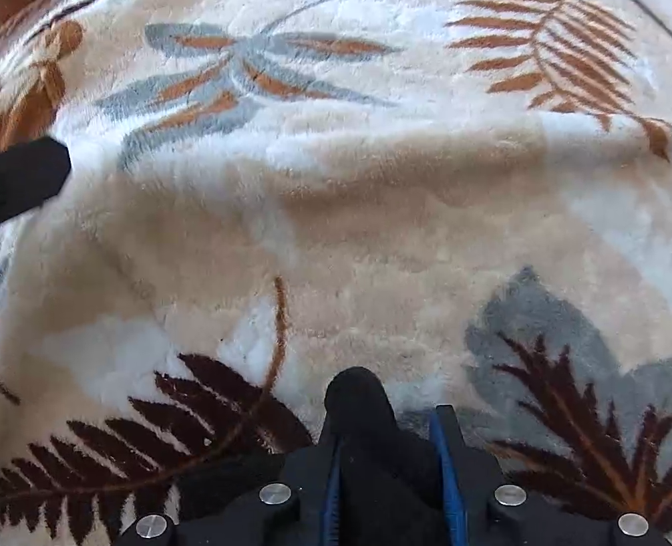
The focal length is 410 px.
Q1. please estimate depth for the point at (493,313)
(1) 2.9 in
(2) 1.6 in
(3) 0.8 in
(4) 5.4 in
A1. (4) 5.4 in

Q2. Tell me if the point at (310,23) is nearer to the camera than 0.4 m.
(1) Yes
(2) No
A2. (1) Yes

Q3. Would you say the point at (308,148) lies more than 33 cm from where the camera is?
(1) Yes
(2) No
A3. (2) No

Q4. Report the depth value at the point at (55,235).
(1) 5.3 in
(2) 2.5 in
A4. (1) 5.3 in

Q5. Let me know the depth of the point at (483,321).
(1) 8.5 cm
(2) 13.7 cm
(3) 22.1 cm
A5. (2) 13.7 cm

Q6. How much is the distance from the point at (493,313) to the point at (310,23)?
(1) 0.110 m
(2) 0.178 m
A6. (2) 0.178 m

